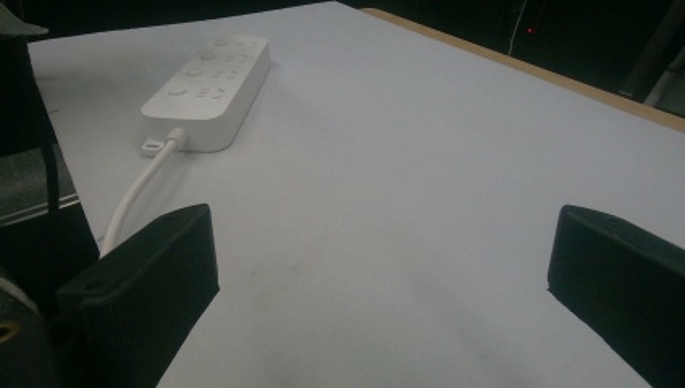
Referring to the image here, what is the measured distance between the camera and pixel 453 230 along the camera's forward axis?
23.5cm

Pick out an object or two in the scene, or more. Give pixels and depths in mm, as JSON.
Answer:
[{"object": "power strip", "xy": [209, 78], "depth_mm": 322}]

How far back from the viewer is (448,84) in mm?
411

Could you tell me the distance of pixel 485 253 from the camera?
0.221 m

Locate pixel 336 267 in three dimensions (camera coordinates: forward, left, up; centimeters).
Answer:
(20.7, 0.2, -4.3)

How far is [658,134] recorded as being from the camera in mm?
349

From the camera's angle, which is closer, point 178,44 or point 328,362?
point 328,362

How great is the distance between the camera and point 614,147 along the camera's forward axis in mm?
325

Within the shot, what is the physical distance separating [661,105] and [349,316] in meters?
0.535

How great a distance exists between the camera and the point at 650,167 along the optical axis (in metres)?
0.304

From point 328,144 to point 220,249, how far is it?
0.442 ft

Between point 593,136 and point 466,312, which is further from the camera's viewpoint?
point 593,136

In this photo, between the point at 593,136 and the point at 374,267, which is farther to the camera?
the point at 593,136

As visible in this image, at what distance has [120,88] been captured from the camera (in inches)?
14.14

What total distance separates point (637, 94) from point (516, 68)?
0.565 ft

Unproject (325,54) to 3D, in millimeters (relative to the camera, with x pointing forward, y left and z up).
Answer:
(463, 20, 186)

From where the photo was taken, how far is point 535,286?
0.666ft

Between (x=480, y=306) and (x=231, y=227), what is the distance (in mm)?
157
